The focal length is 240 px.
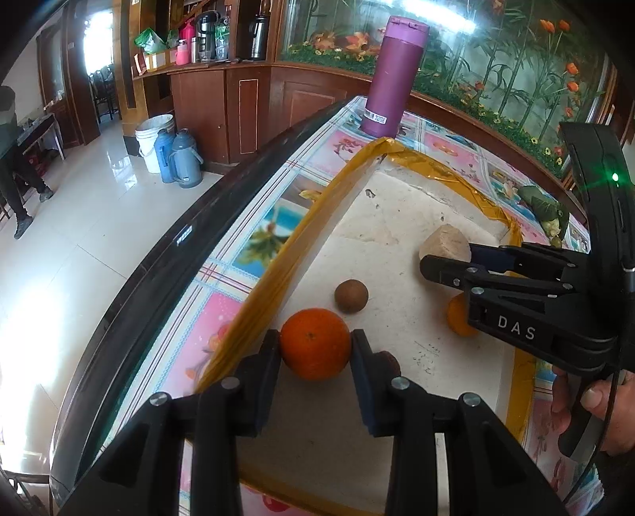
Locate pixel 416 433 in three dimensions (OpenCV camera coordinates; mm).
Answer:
(27, 42, 50)

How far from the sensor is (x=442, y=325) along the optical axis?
0.161m

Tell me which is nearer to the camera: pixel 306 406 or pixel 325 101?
pixel 306 406

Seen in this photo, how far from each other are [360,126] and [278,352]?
381mm

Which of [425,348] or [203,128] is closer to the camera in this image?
[425,348]

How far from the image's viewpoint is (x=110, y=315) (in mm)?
131

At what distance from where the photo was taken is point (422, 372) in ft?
0.458

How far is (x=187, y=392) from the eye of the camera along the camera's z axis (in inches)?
4.52

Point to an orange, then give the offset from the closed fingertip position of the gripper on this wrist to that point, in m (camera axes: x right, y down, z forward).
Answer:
[316,343], offset (0.001, -0.005, -0.031)

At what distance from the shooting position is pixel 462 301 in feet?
0.487

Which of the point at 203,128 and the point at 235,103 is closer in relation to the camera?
the point at 235,103

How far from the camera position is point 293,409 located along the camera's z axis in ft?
0.390

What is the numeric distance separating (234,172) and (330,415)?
0.241m

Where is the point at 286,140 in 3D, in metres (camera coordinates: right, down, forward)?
(-0.034, -0.167, 0.273)

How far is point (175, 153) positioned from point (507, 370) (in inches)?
60.98

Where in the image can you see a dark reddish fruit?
[387,361]

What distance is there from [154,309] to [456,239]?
0.219 m

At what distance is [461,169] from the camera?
336mm

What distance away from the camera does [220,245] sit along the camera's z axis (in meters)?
0.173

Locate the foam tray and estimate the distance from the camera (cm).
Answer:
[381, 222], 20.8 cm
